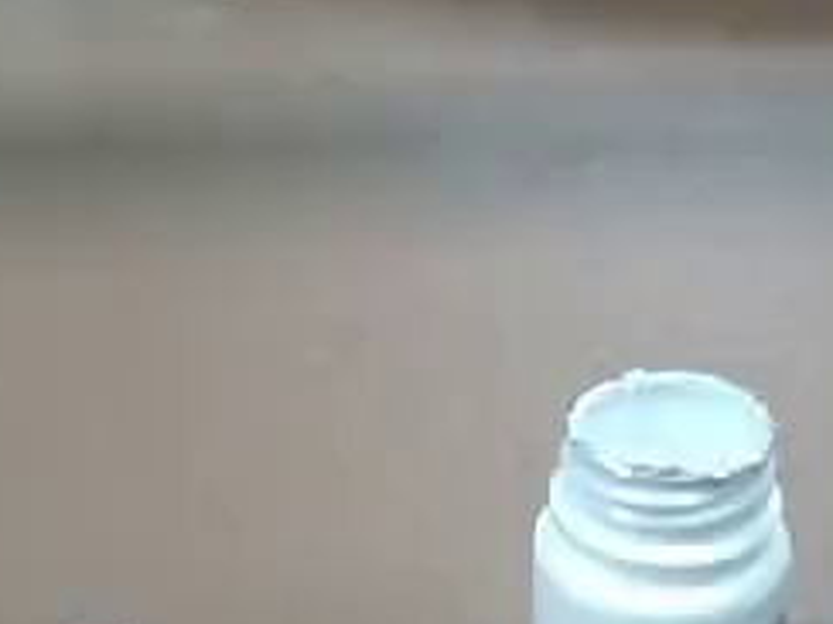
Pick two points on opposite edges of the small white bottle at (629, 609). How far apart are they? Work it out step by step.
Actual span ≈ 3.1 cm
Edge pixels: (536, 608), (782, 612)
Span in pixels = sqrt((782 - 536)^2 + (612 - 608)^2) = 246 px
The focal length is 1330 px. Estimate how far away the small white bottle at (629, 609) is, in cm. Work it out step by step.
Distance from the camera = focal length * actual span / span in pixels = 1330 * 3.1 / 246 = 16.8 cm
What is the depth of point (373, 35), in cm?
59.3
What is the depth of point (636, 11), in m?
0.656
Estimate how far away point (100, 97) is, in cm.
49.3
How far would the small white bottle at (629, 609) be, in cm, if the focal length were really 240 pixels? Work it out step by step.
Distance from the camera = focal length * actual span / span in pixels = 240 * 3.1 / 246 = 3.0 cm
